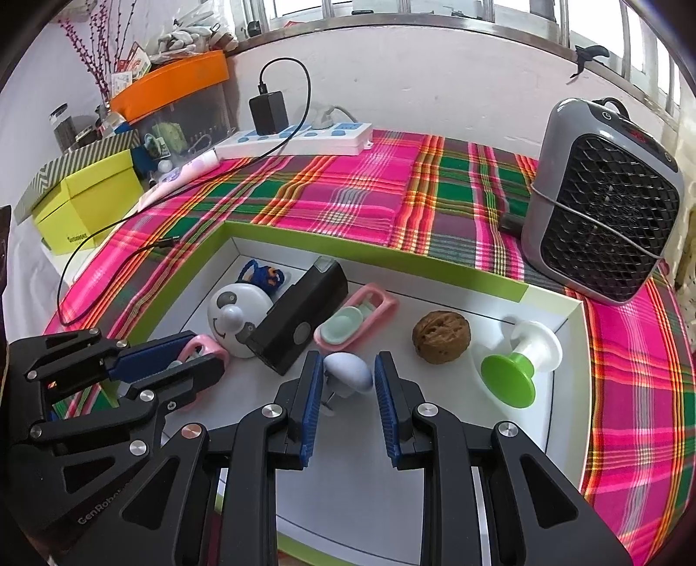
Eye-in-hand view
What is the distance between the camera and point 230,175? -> 32cm.
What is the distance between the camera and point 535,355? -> 10cm.
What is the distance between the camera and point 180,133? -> 37cm.
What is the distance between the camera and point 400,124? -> 41cm.
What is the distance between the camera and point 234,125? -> 49cm.
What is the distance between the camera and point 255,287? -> 15cm.
